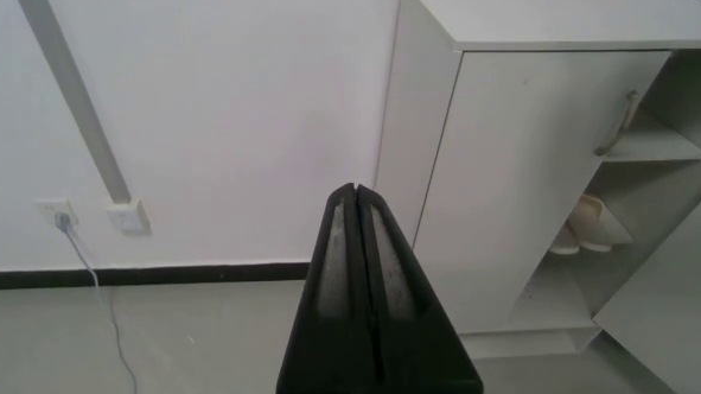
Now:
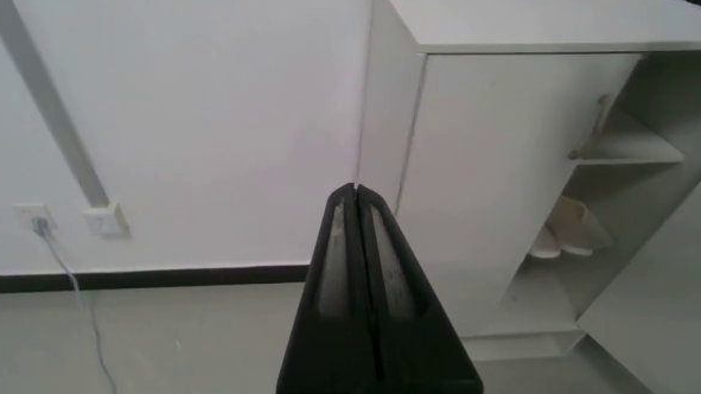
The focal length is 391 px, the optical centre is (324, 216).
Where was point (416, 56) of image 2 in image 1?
[453, 53]
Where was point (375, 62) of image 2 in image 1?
[401, 60]
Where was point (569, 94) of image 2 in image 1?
[599, 91]
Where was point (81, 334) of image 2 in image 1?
[101, 328]
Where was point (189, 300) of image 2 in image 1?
[206, 296]
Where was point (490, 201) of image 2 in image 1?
[515, 197]
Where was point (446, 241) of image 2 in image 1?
[470, 236]
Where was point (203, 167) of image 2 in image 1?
[225, 164]
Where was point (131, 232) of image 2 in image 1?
[151, 228]
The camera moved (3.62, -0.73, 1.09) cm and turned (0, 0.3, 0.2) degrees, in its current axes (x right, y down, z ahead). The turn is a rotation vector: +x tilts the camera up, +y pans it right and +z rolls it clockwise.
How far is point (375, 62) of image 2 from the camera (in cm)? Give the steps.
Match in image 1: (401, 60)
Lens distortion: small
Corrected for the turn = (401, 60) rotated by (0, -0.3, -0.2) degrees = (398, 60)
Parallax in x = 398 - 375 = 23 px
Pixels from centre = 398 - 324 = 74 px
Depth = (focal length * move right - pixels from centre * move ahead) / parallax = (391 * 3.62 - 74 * 1.09) / 23 = (1415.42 - 80.66) / 23 = 1334.76 / 23 = 58.0 cm
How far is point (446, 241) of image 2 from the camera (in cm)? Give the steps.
Match in image 1: (470, 236)
Lens distortion: small
Corrected for the turn = (470, 236) rotated by (0, -0.3, -0.2) degrees = (468, 235)
Parallax in x = 468 - 446 = 22 px
Pixels from centre = 468 - 324 = 144 px
Depth = (focal length * move right - pixels from centre * move ahead) / parallax = (391 * 3.62 - 144 * 1.09) / 22 = (1415.42 - 156.96) / 22 = 1258.46 / 22 = 57.2 cm
